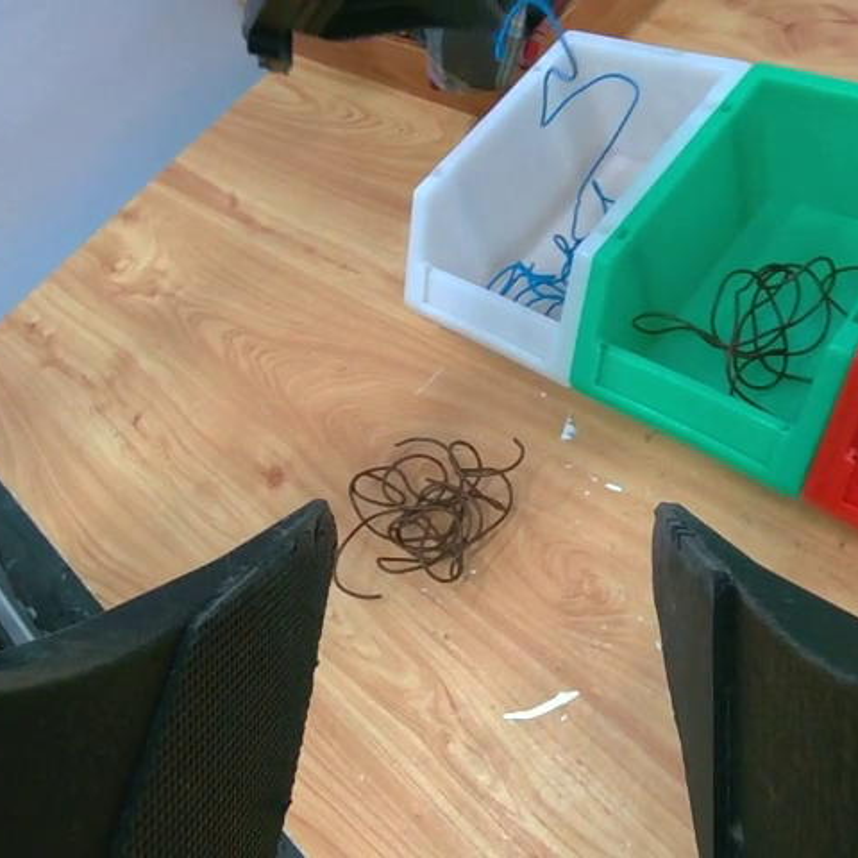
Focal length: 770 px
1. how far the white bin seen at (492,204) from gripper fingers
The gap from the gripper tips to the white bin seen at (492,204) is around 33 centimeters.
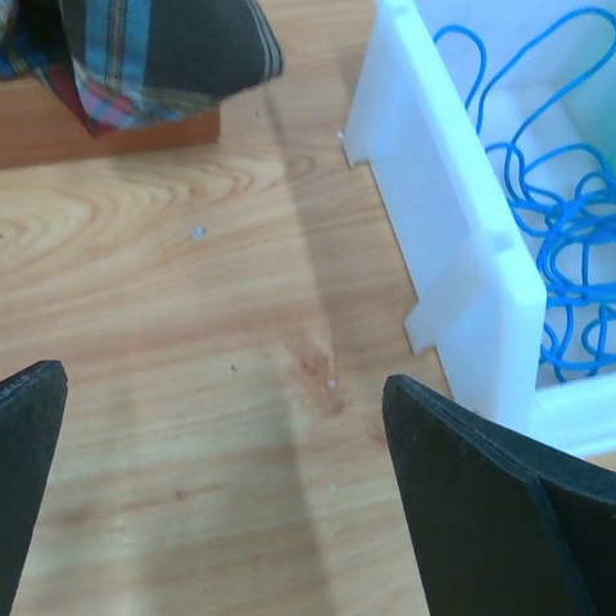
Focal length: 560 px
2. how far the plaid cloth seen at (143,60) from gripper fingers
The gap from the gripper tips to the plaid cloth seen at (143,60) is around 11 centimeters.
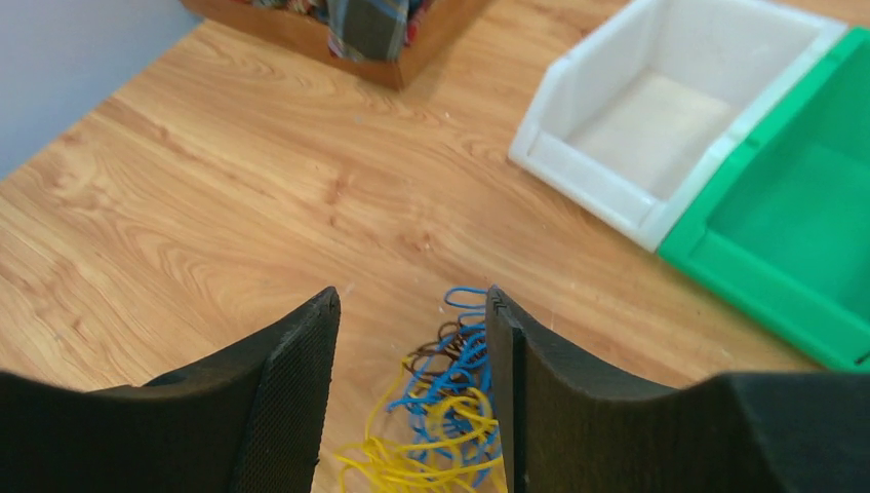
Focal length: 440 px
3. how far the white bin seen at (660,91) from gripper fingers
The gap from the gripper tips to the white bin seen at (660,91) is around 33 centimeters.
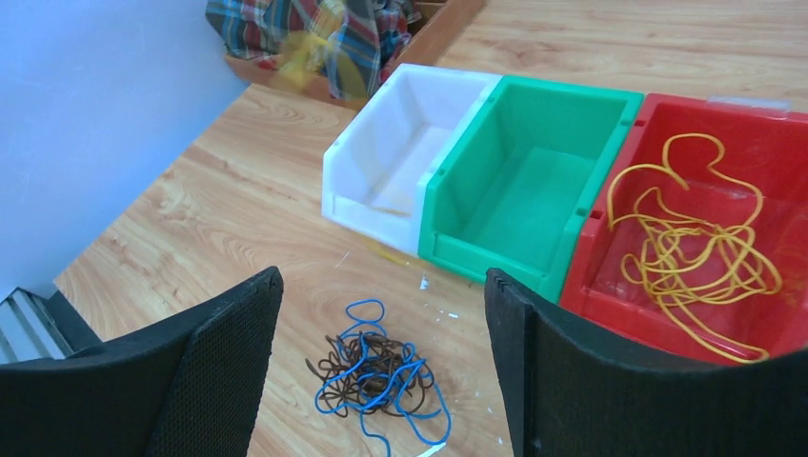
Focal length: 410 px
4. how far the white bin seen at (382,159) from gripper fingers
The gap from the gripper tips to the white bin seen at (382,159) is around 32 centimeters.
